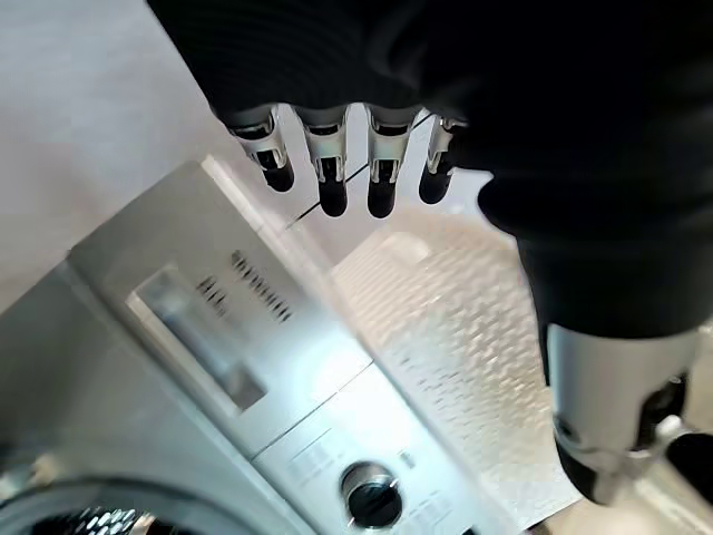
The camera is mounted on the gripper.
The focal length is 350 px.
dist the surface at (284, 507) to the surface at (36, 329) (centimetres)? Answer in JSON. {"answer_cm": 25.2}
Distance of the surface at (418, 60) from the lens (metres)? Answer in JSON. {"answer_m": 0.057}
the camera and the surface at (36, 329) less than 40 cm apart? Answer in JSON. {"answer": true}
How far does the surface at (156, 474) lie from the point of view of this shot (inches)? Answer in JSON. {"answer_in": 11.8}
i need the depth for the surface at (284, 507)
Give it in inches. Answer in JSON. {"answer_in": 12.3}
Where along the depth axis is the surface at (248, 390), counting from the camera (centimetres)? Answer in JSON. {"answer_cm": 29.6}
